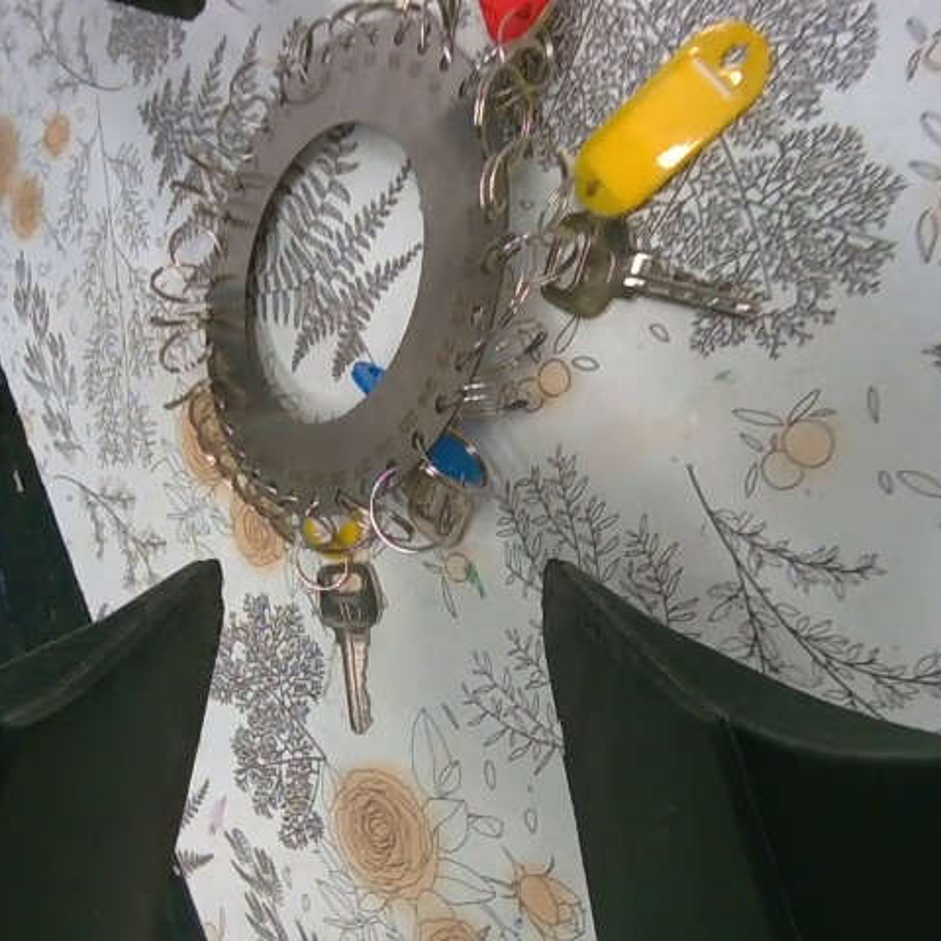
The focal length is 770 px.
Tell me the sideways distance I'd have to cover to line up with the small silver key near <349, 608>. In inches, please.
Left: 0.4 inches.
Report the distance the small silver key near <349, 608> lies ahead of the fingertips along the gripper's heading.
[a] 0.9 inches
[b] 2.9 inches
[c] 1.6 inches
c
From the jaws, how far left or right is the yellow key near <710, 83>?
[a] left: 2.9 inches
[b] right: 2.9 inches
b
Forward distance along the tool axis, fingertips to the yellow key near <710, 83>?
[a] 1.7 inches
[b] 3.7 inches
b
